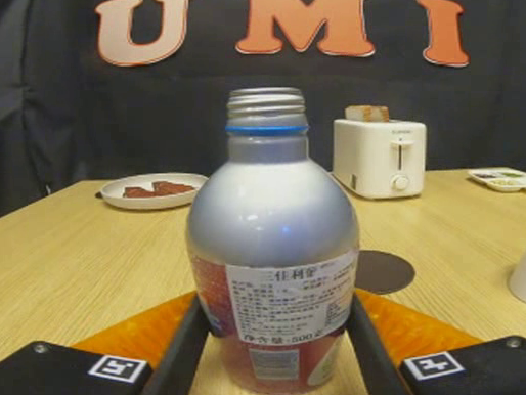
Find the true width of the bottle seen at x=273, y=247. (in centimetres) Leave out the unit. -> 5.6
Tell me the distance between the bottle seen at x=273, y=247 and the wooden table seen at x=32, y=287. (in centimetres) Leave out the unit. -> 26.9
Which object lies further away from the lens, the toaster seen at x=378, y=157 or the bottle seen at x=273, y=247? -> toaster
